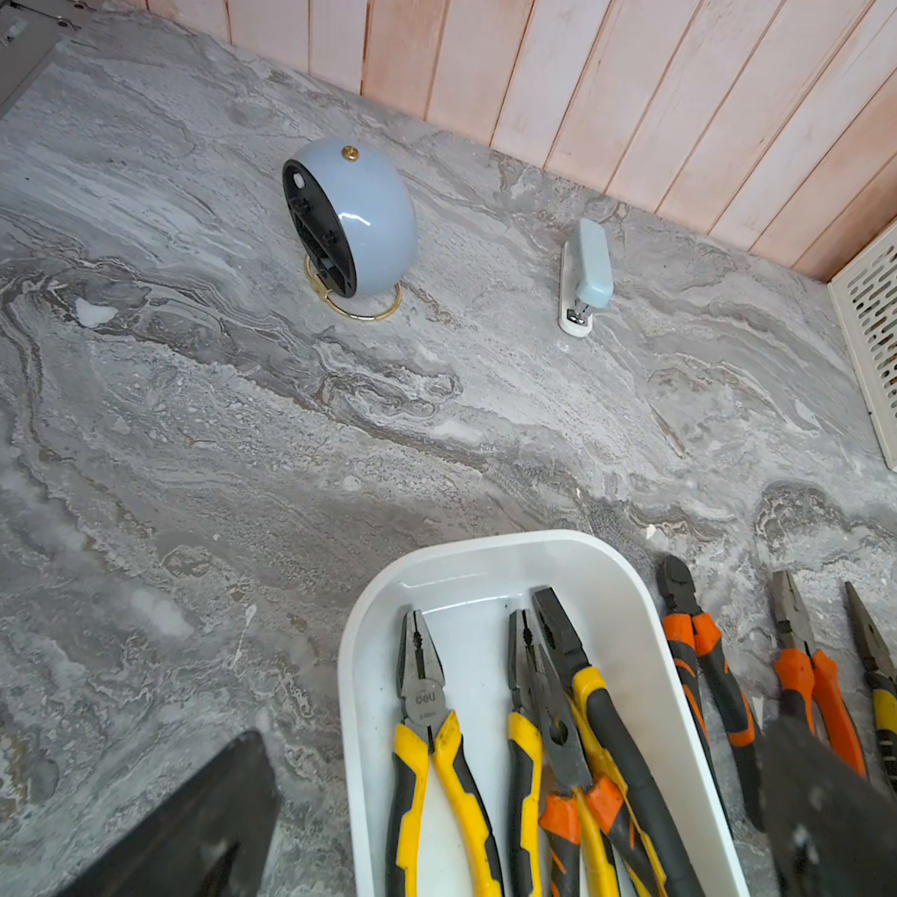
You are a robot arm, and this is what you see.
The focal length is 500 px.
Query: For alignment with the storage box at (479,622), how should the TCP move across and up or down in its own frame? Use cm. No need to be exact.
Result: left 2, then down 12
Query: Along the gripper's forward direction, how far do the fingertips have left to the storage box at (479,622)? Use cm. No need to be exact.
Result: 16
